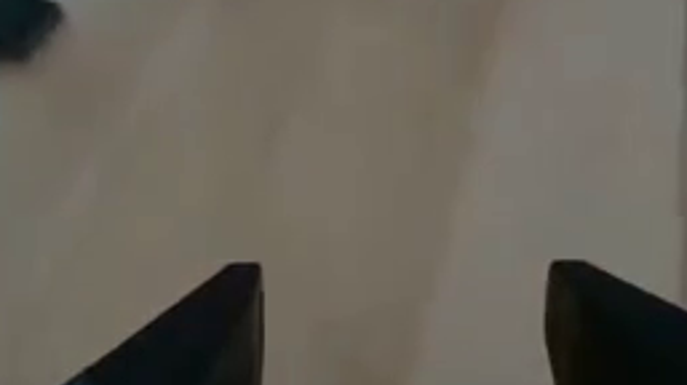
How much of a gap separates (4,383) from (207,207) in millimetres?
56

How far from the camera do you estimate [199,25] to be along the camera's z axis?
24.6cm

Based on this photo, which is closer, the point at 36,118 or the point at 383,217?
the point at 383,217

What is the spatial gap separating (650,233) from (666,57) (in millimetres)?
55

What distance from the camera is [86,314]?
18.1 centimetres

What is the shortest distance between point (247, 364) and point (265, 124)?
127 millimetres

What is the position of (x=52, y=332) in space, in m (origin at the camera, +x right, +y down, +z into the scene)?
(-0.060, 0.029, 0.179)

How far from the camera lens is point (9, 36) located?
0.807 ft

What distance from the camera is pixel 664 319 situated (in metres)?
0.09

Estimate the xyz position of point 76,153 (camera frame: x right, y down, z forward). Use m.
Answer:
(-0.067, -0.010, 0.216)

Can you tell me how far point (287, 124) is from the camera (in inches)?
8.35

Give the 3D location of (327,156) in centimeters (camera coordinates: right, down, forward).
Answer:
(-0.4, -0.9, 20.2)

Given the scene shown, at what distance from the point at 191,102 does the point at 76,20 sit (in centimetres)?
6.1

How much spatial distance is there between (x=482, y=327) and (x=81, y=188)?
102 millimetres

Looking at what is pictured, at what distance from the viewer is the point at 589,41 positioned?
21.7 cm

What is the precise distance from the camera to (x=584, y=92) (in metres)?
0.20

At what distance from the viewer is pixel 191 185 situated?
20.3cm

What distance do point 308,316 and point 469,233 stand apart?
37mm

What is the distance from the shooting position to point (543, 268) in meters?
0.17

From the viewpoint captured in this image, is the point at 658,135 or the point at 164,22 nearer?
the point at 658,135

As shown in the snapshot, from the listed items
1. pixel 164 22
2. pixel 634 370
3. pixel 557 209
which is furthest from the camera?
pixel 164 22

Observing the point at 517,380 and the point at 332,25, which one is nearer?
the point at 517,380

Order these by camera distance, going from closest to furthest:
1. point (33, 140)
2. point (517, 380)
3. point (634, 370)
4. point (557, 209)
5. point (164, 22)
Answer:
point (634, 370), point (517, 380), point (557, 209), point (33, 140), point (164, 22)
